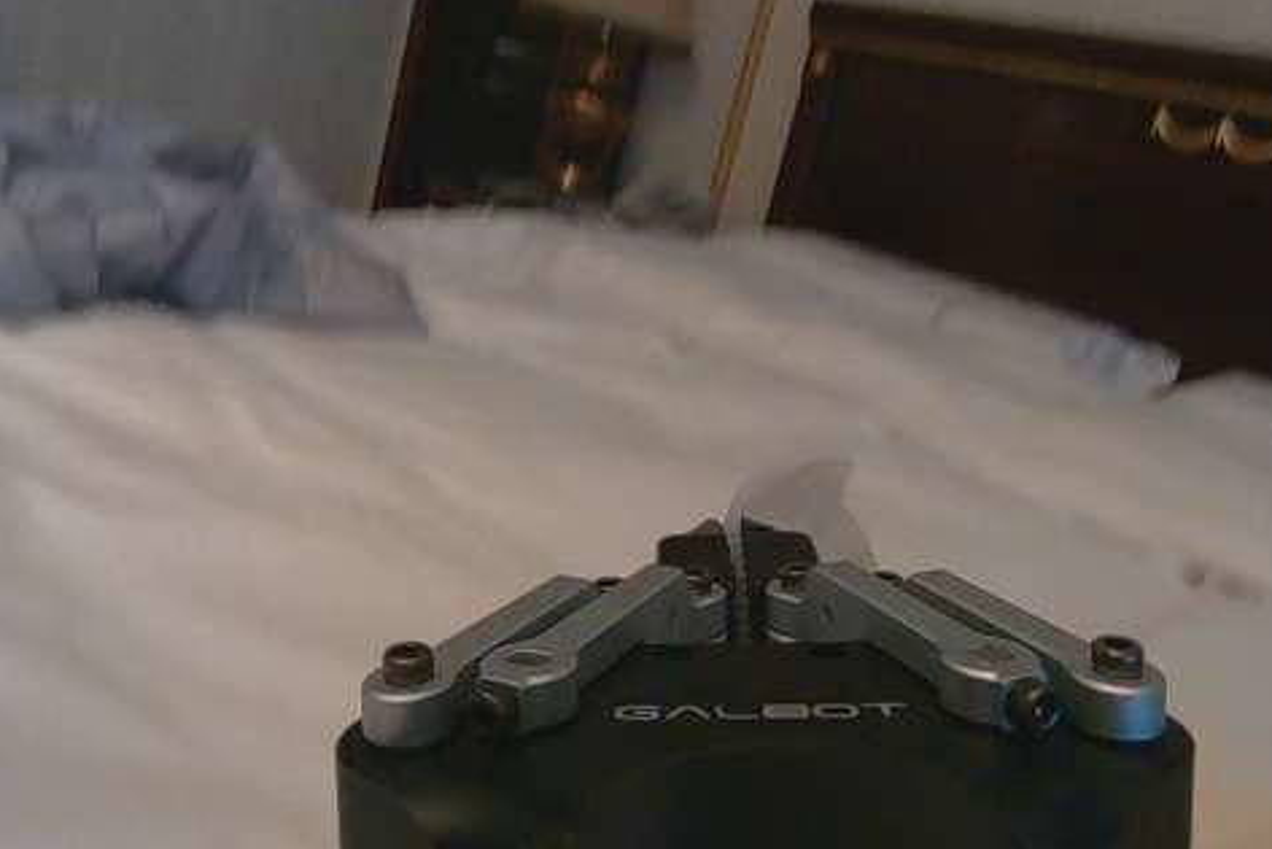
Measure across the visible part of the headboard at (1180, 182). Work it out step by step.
Physical size ≈ 49.8 cm
Edge pixels: (1148, 334), (1209, 52)
Size in the image = √((1209 − 1148)² + (334 − 52)²) = 289 px
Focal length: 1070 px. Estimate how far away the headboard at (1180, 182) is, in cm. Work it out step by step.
Distance = focal length × physical size ÷ size in the image = 1070 × 49.8 ÷ 289 = 184.4 cm
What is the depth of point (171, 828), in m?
0.296
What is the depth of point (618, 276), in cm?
134.5
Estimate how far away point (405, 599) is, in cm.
44.1
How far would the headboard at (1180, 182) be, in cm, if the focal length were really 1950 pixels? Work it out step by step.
Distance = focal length × physical size ÷ size in the image = 1950 × 49.8 ÷ 289 = 336.0 cm
